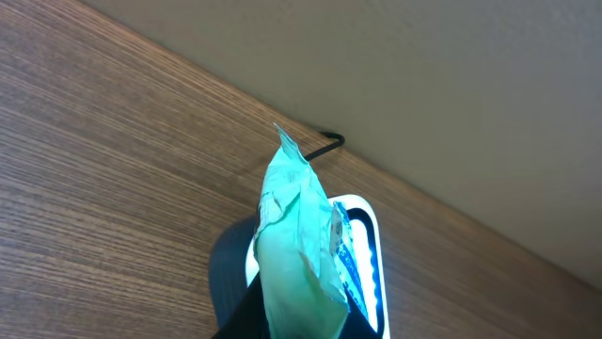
- the point at (366, 41) to the point at (443, 228) dist (cm): 26
- the point at (203, 120) distance from lens (cm): 24
- sensor-to-point at (252, 178) distance (cm): 25
- spatial distance the point at (252, 178) to the point at (203, 120) (cm): 6
